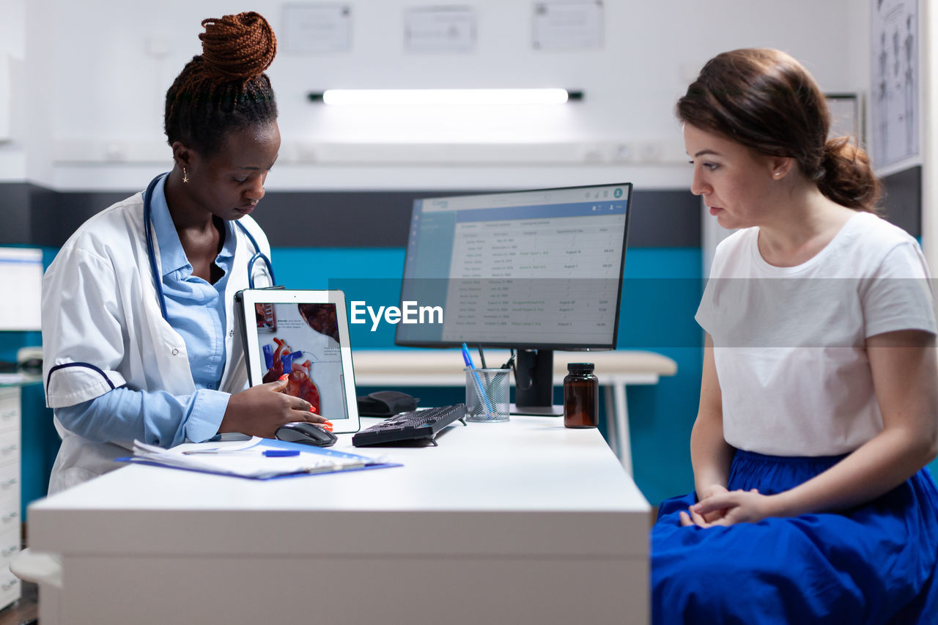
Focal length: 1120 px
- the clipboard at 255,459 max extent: 1 ft
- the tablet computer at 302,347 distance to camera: 6 ft
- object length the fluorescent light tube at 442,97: 3 ft
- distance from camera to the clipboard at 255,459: 5 ft
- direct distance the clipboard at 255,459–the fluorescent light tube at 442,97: 8 ft
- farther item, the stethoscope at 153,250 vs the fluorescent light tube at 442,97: the fluorescent light tube
